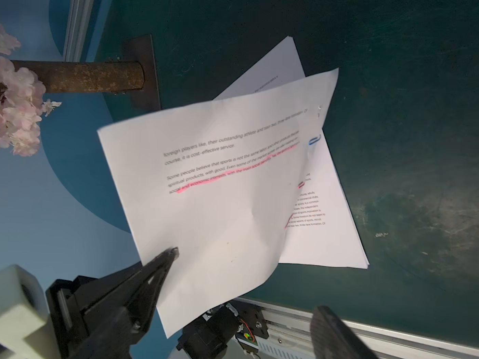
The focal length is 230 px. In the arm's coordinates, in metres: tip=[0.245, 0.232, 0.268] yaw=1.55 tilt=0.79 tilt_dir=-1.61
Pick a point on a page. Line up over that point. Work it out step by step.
Page: pixel (207, 163)
Where the gripper would land: (382, 165)
Error right in the picture ~ -0.080 m
Error up in the picture ~ 0.029 m
Picture right, in the arm's axes = (cos(yaw), sin(yaw)) = (cos(1.55), sin(1.55)) = (0.021, 1.000)
Picture up, in the arm's axes = (-sin(yaw), cos(yaw)) = (-1.000, 0.021)
Move = error right * picture right + error up * picture up = -0.080 * (0.021, 1.000) + 0.029 * (-1.000, 0.021) = (-0.031, -0.079) m
Goal = tip + move = (0.245, 0.232) + (-0.031, -0.079) = (0.214, 0.153) m
Length of the move = sqrt((-0.031)**2 + (-0.079)**2) = 0.085 m
Lined up before the move (within 0.02 m)? 0.085 >= 0.02, so no
